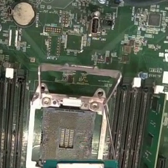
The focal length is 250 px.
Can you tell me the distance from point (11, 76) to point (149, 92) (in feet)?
0.426

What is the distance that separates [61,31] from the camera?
24.0 cm

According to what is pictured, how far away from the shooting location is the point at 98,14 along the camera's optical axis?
232 mm

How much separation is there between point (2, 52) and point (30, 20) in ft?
0.133

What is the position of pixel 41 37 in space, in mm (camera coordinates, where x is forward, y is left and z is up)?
(238, 40, 44)

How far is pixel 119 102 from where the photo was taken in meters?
0.248

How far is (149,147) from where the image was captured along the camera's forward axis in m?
0.236

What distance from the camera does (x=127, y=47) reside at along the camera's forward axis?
24.7 centimetres

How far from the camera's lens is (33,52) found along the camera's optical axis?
23.8 cm

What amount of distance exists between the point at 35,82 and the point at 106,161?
0.118 metres

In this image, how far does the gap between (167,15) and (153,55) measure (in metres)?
0.040

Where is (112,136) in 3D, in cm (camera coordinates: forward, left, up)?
(25.0, -2.8, -5.2)

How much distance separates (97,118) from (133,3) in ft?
0.365

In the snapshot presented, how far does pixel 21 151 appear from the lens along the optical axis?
24.2 centimetres

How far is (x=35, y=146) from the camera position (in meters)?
0.243

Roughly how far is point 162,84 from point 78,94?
0.084 m

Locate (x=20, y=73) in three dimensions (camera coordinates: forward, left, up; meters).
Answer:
(0.220, 0.056, 0.009)

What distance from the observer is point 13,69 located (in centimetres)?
22.0
